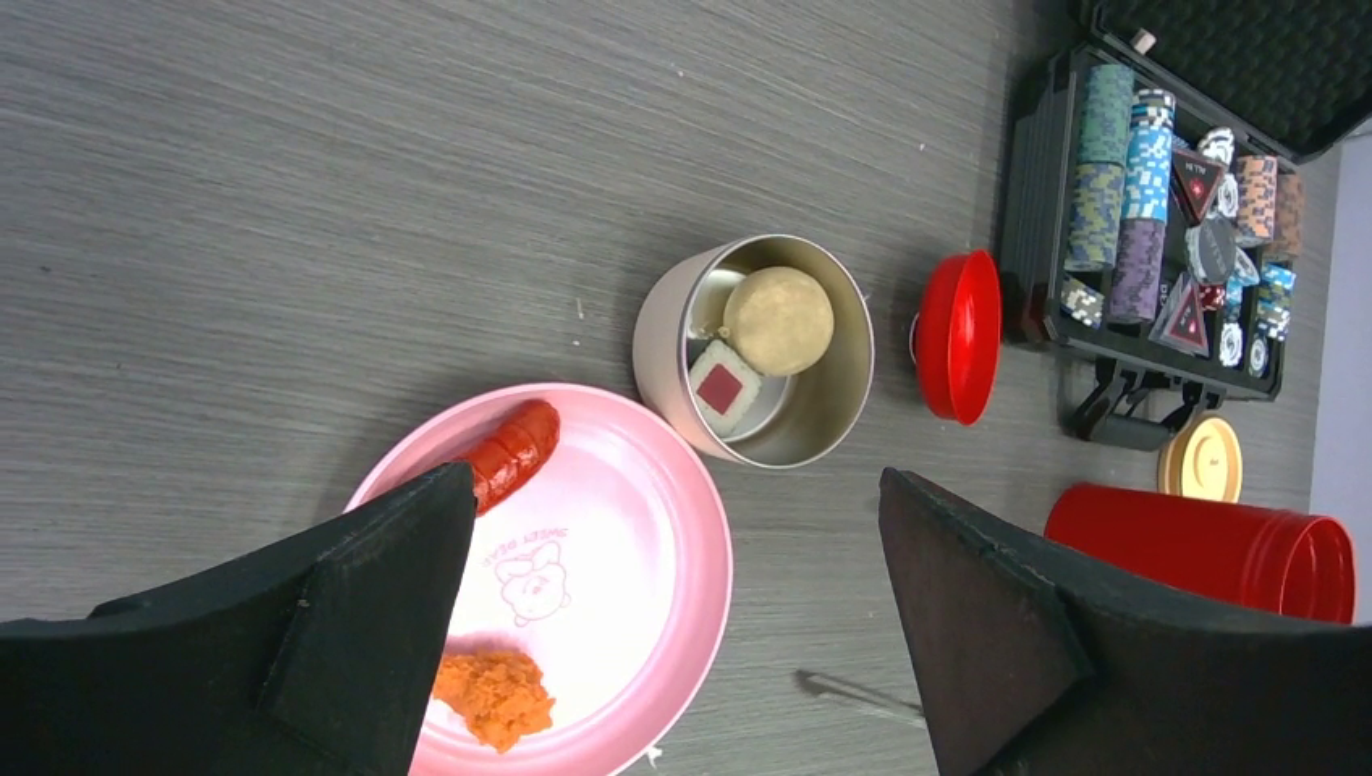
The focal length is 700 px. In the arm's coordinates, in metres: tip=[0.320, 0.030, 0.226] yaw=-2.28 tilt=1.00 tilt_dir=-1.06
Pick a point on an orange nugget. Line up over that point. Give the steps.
Orange nugget: pixel (487, 683)
Where the gripper would land: (480, 443)
Error right in the image ≈ 0.004 m
Error up in the image ≈ -0.107 m
Image right, in the arm's axes = (cos(yaw), sin(yaw)) = (cos(-2.28), sin(-2.28)) = (-0.651, -0.759)
Image up, in the arm's axes = (-sin(yaw), cos(yaw)) = (0.759, -0.651)
Move = error right * image right + error up * image up = 0.004 * (-0.651, -0.759) + (-0.107) * (0.759, -0.651) = (-0.084, 0.067) m
Goal = tip + move = (0.320, 0.030) + (-0.084, 0.067) = (0.236, 0.097) m
Length of the move = sqrt((-0.084)^2 + 0.067^2) = 0.107 m
Lined up before moving (within 0.02 m)? 0.107 >= 0.02, so no
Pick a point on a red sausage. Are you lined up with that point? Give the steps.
Red sausage: pixel (507, 456)
Where the gripper would land: (480, 443)
Error right in the image ≈ 0.010 m
Error up in the image ≈ -0.006 m
Image right, in the arm's axes = (cos(yaw), sin(yaw)) = (cos(-2.28), sin(-2.28)) = (-0.651, -0.759)
Image up, in the arm's axes = (-sin(yaw), cos(yaw)) = (0.759, -0.651)
Move = error right * image right + error up * image up = 0.010 * (-0.651, -0.759) + (-0.006) * (0.759, -0.651) = (-0.011, -0.004) m
Goal = tip + move = (0.320, 0.030) + (-0.011, -0.004) = (0.309, 0.026) m
Length of the move = sqrt((-0.011)^2 + (-0.004)^2) = 0.012 m
Lined up (within 0.02 m)? 0.012 < 0.02, so yes
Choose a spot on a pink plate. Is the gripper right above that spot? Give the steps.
Pink plate: pixel (597, 577)
Where the gripper would land: (480, 443)
Error right in the image ≈ 0.065 m
Error up in the image ≈ -0.071 m
Image right, in the arm's axes = (cos(yaw), sin(yaw)) = (cos(-2.28), sin(-2.28)) = (-0.651, -0.759)
Image up, in the arm's axes = (-sin(yaw), cos(yaw)) = (0.759, -0.651)
Move = error right * image right + error up * image up = 0.065 * (-0.651, -0.759) + (-0.071) * (0.759, -0.651) = (-0.096, -0.003) m
Goal = tip + move = (0.320, 0.030) + (-0.096, -0.003) = (0.224, 0.027) m
Length of the move = sqrt((-0.096)^2 + (-0.003)^2) = 0.096 m
Lined up (within 0.02 m)? 0.096 >= 0.02, so no
